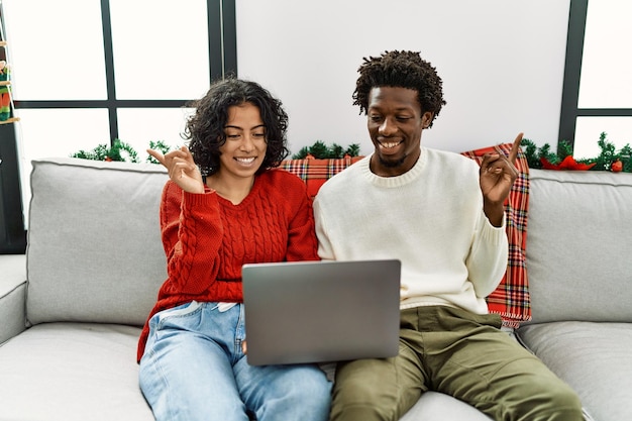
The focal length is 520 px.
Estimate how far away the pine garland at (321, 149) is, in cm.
178.6
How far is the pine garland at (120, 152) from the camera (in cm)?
183.0
